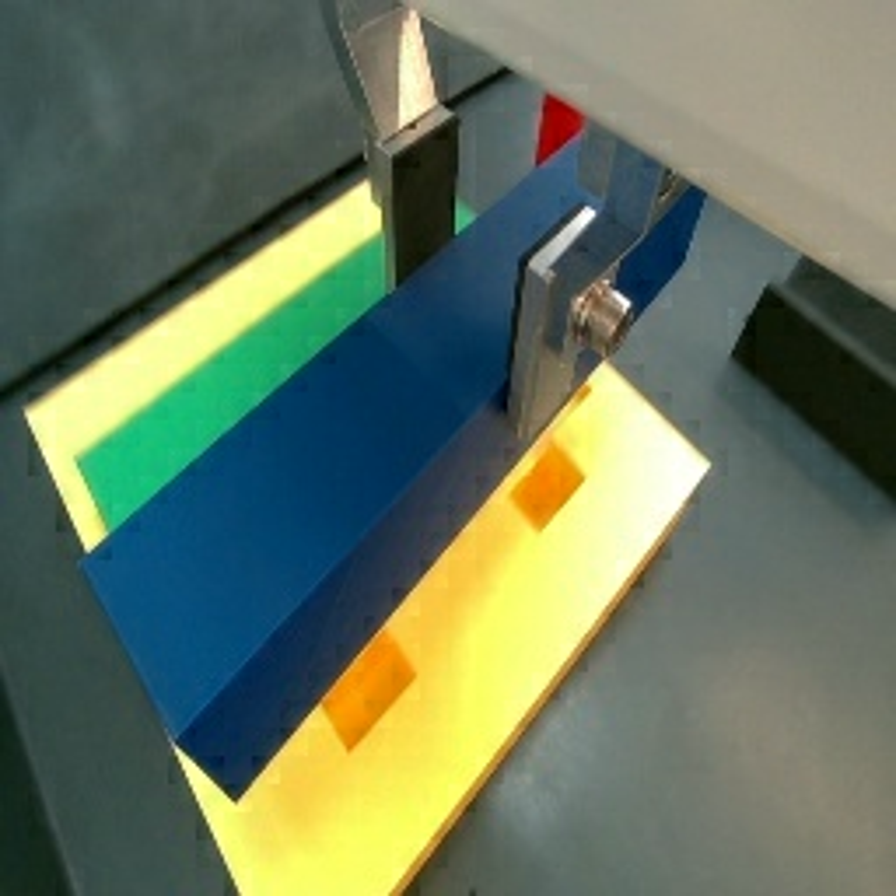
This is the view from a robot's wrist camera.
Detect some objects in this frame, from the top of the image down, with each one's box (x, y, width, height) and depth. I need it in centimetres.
red object: [536, 94, 48, 70], 38.3 cm
yellow board: [28, 186, 354, 364], 26.5 cm
black block: [735, 259, 161, 241], 30.7 cm
yellow board: [28, 304, 679, 592], 19.4 cm
orange square: [511, 444, 73, 84], 25.0 cm
orange square: [322, 630, 94, 119], 21.0 cm

